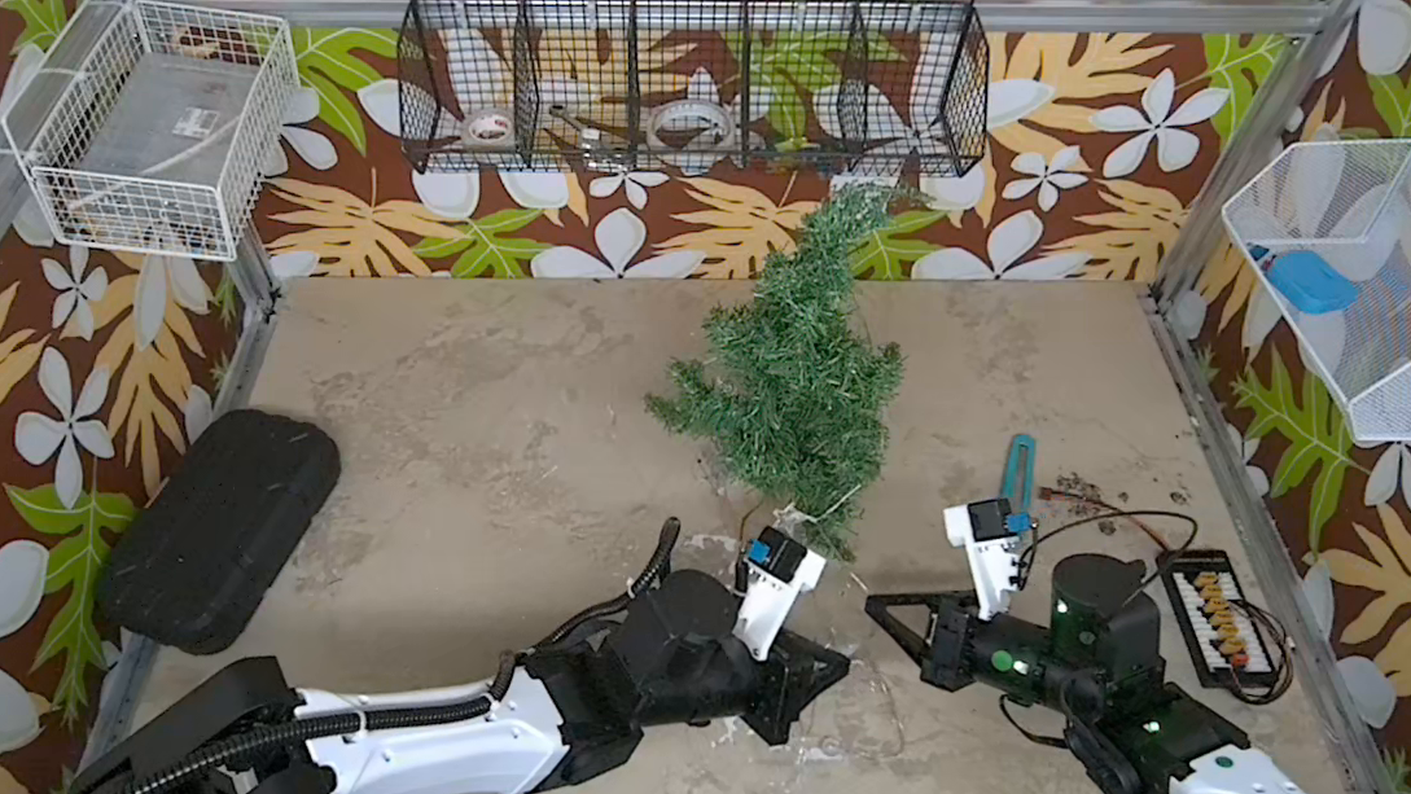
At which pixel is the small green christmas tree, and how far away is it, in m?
(791, 389), 0.790 m
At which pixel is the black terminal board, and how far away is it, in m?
(1217, 619), 0.928 m
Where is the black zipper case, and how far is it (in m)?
(231, 504), 0.956 m
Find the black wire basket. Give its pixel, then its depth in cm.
(666, 66), 98.7 cm
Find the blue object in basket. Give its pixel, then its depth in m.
(1315, 284), 0.874 m
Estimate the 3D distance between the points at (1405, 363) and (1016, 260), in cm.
58.2
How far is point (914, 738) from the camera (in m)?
0.88
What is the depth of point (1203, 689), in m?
0.90
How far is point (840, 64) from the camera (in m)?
0.99
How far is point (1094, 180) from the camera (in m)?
1.15
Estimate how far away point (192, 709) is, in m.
0.46
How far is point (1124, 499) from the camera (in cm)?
103.6
